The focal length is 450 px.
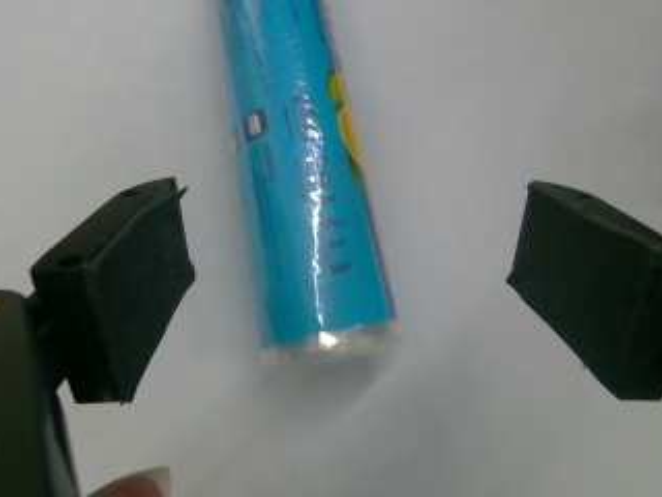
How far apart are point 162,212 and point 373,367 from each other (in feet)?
0.49

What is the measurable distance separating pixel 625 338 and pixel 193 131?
220 millimetres

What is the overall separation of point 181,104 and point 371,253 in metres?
0.14

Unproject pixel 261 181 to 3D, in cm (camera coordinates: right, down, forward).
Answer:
(-3.1, -3.0, 19.8)

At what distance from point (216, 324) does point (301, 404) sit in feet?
0.18

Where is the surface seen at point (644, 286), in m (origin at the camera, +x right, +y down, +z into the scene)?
(0.052, 0.006, 0.074)

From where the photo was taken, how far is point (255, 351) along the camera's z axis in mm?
211

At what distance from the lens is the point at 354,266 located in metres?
0.19

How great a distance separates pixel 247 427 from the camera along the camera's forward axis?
0.657 feet

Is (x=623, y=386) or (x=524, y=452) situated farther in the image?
(x=524, y=452)

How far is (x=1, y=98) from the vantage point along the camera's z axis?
23.1 cm

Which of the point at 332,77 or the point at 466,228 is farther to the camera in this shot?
the point at 466,228

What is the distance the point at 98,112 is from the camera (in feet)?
0.78

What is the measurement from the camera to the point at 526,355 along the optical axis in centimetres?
22.7

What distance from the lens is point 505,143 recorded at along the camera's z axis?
262 mm

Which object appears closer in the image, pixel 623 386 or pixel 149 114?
pixel 623 386

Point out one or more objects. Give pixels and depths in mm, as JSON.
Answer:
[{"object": "tube", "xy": [313, 177], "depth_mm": 192}]

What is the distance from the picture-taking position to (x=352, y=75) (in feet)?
0.86
